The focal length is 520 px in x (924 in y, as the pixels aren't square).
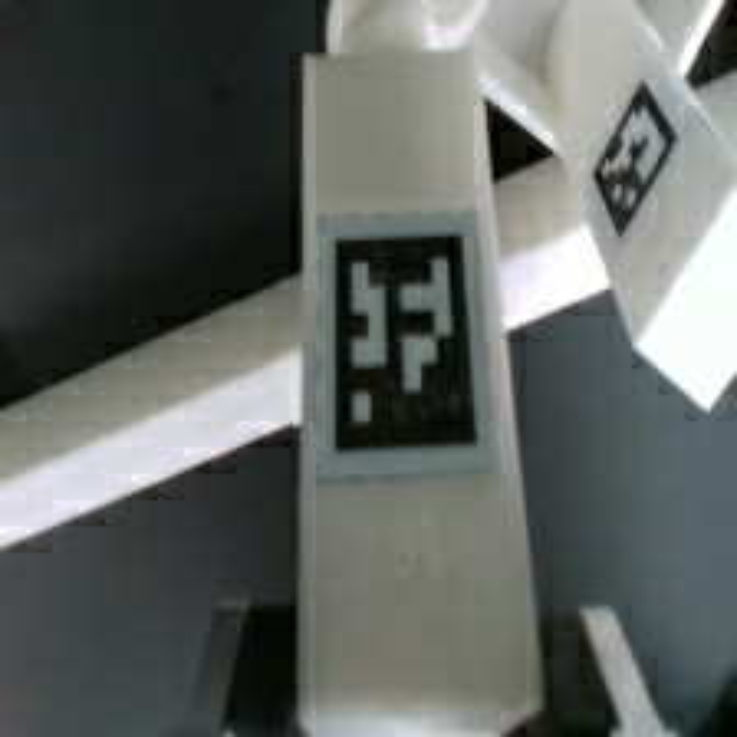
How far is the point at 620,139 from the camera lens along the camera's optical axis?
0.494 ft

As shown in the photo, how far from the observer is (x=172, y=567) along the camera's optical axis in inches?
11.53

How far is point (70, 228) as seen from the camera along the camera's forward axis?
20.8cm

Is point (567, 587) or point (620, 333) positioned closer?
point (620, 333)

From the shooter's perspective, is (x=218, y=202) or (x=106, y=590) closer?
(x=218, y=202)

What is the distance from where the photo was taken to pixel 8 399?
0.24m

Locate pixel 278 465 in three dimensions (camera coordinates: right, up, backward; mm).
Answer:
(-50, -30, -268)

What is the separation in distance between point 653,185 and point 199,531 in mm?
236

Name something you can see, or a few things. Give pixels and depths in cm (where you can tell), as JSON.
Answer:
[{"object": "chair leg", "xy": [409, 297]}, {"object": "rail", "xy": [133, 412], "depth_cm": 21.0}]

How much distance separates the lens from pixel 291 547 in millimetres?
294

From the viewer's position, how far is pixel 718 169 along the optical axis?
4.73 inches

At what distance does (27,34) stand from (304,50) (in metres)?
0.10

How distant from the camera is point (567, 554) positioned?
317mm

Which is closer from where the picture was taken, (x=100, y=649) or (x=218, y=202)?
(x=218, y=202)

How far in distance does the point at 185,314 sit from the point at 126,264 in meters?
0.03

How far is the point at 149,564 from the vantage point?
29.1cm

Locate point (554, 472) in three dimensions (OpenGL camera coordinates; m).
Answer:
(0.099, -0.034, -0.287)

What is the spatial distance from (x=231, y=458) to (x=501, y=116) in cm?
15.9
